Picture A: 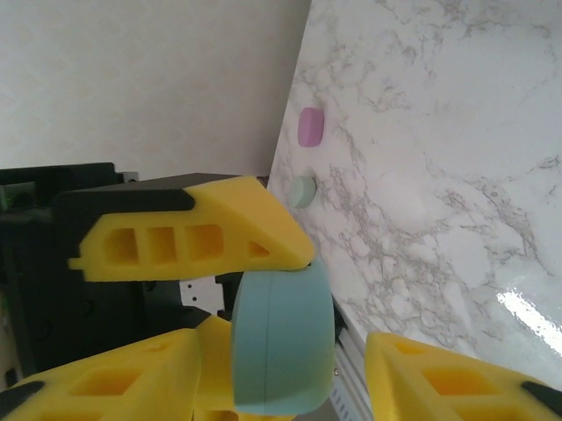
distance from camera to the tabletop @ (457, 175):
310 millimeters
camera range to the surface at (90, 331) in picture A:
110 millimeters
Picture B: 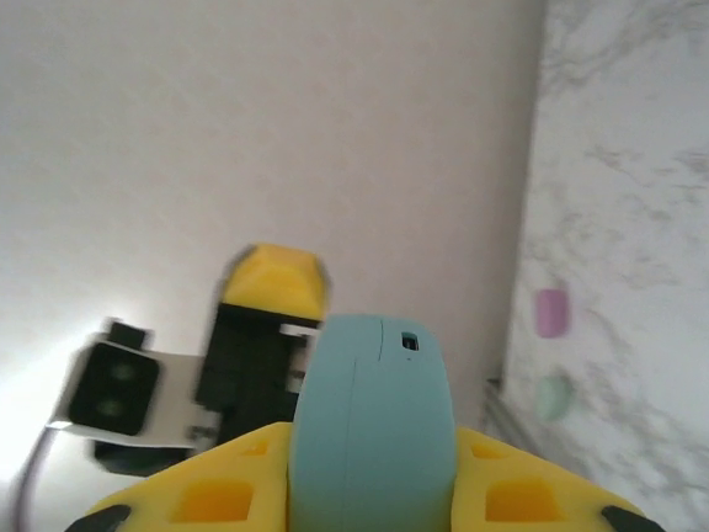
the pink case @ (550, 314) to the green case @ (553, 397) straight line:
95 millimeters
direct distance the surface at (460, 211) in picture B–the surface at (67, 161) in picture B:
562 millimeters
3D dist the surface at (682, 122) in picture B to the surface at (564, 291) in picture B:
236 millimeters
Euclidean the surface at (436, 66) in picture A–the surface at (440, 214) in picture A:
143 millimeters
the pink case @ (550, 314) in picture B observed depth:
562 millimeters
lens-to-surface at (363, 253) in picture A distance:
433 millimeters
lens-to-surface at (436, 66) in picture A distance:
332 millimeters
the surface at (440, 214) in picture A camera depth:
326 millimeters
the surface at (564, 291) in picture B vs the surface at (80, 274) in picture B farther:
The surface at (80, 274) in picture B
